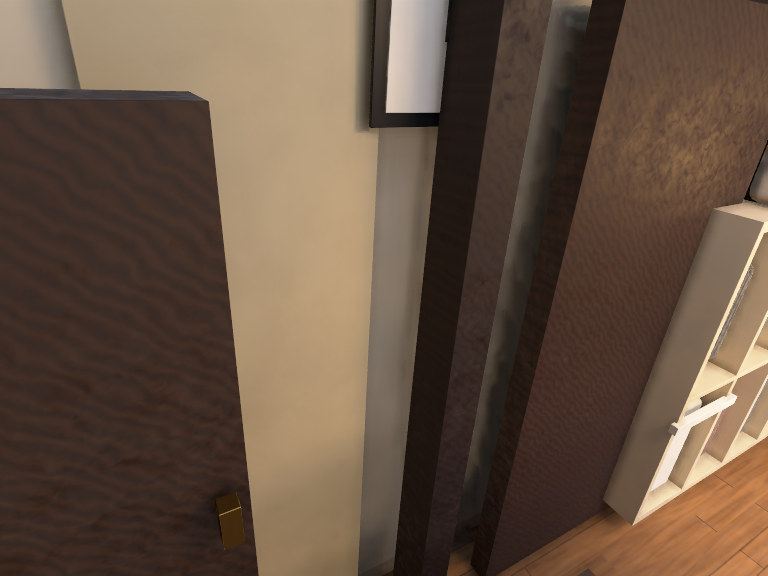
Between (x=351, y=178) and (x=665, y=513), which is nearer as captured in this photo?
(x=351, y=178)

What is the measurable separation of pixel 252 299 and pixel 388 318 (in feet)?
1.419

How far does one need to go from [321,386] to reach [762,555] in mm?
2258

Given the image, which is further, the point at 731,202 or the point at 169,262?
the point at 731,202

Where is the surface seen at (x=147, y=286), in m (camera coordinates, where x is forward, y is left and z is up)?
(0.674, 0.344, 0.002)

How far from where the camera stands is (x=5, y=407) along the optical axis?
647 mm

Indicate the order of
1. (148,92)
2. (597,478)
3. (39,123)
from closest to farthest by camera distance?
(39,123) → (148,92) → (597,478)

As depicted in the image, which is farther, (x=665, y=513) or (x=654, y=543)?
(x=665, y=513)

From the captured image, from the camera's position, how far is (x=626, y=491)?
6.787 ft

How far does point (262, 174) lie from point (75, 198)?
1.312ft

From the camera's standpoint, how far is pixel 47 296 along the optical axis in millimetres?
616

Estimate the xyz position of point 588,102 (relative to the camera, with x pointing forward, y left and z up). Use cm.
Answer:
(112.1, -49.4, 44.8)

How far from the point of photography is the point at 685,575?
1988mm

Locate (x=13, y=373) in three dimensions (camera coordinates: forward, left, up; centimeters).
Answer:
(63.4, 50.7, -11.7)

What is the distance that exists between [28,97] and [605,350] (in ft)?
5.404

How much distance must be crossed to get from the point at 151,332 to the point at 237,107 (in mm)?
443

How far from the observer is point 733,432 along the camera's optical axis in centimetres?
231.7

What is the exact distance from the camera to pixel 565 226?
4.079 feet

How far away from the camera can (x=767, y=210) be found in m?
1.580

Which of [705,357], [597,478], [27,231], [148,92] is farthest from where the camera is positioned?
[597,478]

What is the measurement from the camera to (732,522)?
223.8 centimetres

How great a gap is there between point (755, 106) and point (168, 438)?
183.8 centimetres

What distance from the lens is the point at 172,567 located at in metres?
0.923
